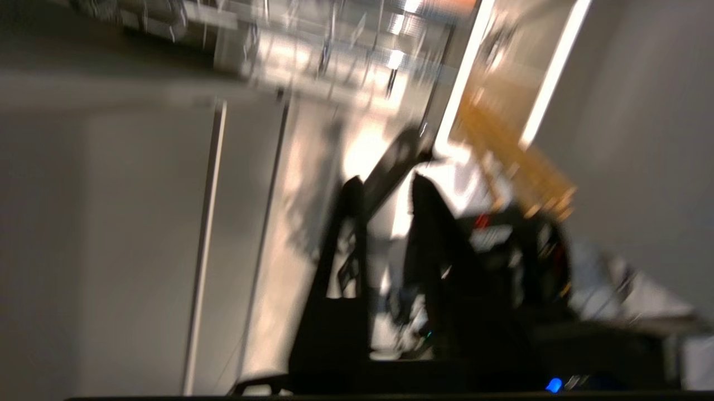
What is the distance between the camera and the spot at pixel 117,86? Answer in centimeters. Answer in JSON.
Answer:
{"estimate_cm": 28.2}
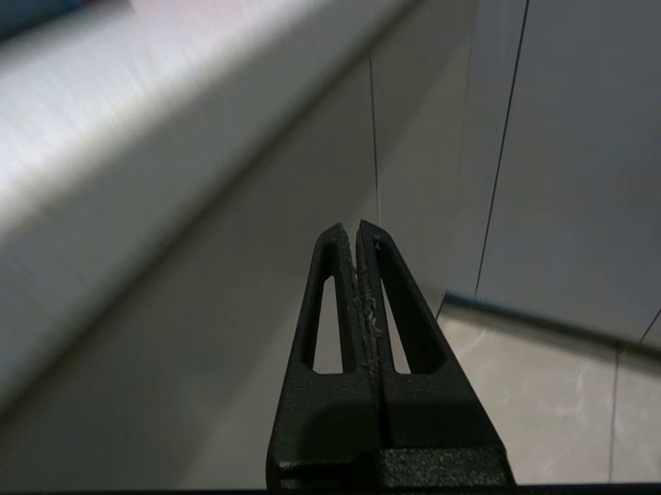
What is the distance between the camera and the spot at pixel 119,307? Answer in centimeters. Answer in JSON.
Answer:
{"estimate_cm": 17.7}
